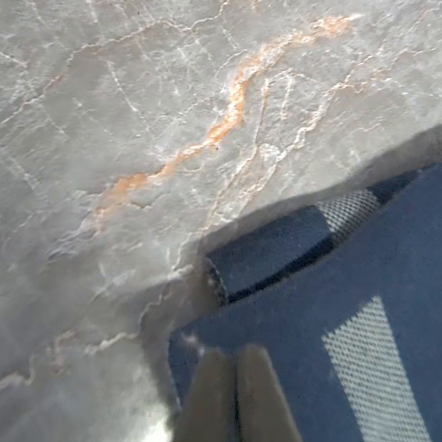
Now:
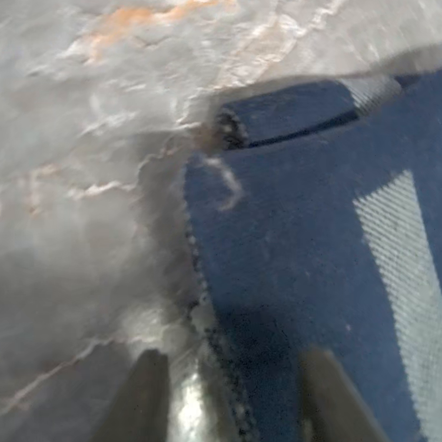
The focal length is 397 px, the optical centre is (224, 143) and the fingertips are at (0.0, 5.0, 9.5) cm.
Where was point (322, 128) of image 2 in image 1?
[294, 269]
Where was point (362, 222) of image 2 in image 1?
[331, 356]
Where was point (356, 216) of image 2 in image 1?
[325, 351]
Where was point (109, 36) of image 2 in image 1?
[110, 208]
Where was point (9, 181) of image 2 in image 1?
[38, 350]
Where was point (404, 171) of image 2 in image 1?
[373, 297]
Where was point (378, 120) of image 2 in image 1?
[348, 251]
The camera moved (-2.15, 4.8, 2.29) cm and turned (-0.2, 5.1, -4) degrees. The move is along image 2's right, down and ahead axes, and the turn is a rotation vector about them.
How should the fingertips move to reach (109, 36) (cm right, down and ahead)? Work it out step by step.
Same point in image 1: (110, 208)
Lens distortion: small
Corrected for the turn = (110, 208) rotated by (0.2, -5.1, 4) degrees = (66, 199)
Shift in y = 199 − 36 = 163 px
Pixels from centre = 199 − 143 = 56 px
Depth = (focal length × move down − pixels from centre × move ahead) ÷ shift = (397 × 4.8 − 56 × 2.29) ÷ 163 = (1905.6 − 128.24) ÷ 163 = 1777.36 ÷ 163 = 10.9 cm
Right of the camera = (x − centre x) × depth ÷ focal length = (109 − 224) × 10.9 ÷ 397 = -3.2 cm
Down from the camera = (y − centre y) × depth ÷ focal length = (36 − 143) × 10.9 ÷ 397 = -2.9 cm
From the fingertips = (right, down, depth) − fingertips = (-3.2, -2.9, 10.9) − (0.0, 5.0, 9.5) = (-3.2, -7.9, 1.4) cm
Would closing now pinch that exact spot? no
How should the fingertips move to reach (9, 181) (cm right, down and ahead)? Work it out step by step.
Same point in image 1: (38, 350)
Lens distortion: small, but non-square pixels can throw off triangulation
Depth by eye ≈ 9.8 cm
Right of the camera = (x − centre x) × depth ÷ focal length = (9 − 224) × 9.8 ÷ 397 = -5.3 cm
Down from the camera = (y − centre y) × depth ÷ focal length = (181 − 143) × 9.8 ÷ 397 = 0.9 cm
From the fingertips = (right, down, depth) − fingertips = (-5.3, 0.9, 9.8) − (0.0, 5.0, 9.5) = (-5.3, -4.1, 0.3) cm
Would closing now pinch that exact spot? no
